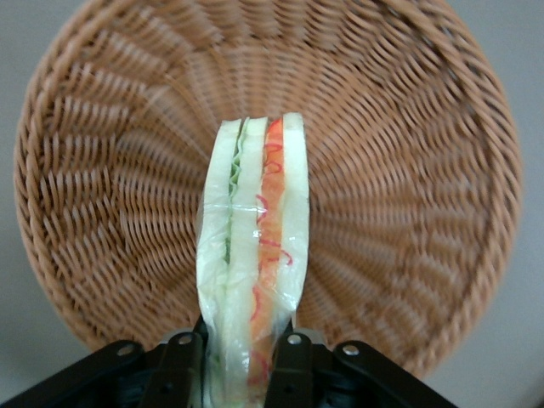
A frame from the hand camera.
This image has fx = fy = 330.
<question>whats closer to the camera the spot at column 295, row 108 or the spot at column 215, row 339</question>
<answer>The spot at column 215, row 339.</answer>
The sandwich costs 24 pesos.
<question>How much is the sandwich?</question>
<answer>24 pesos</answer>
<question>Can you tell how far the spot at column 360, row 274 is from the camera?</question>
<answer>Approx. 24.3 cm.</answer>
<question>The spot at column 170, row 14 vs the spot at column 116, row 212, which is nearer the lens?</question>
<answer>The spot at column 170, row 14.</answer>
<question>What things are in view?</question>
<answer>A wrapped sandwich, a round woven basket, a black gripper and a grey surface are in view.</answer>
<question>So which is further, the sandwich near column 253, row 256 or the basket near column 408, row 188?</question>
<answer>The basket.</answer>
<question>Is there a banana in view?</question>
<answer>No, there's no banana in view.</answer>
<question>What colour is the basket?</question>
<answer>Light brown</answer>
